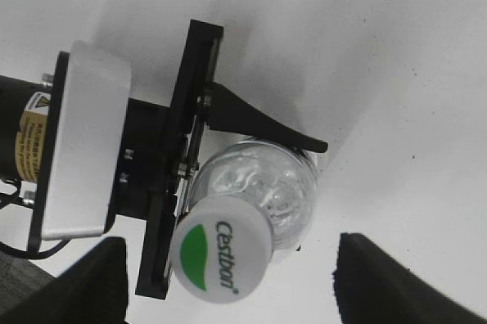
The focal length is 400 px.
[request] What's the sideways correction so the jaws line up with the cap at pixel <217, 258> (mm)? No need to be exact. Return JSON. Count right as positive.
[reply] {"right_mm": -5}
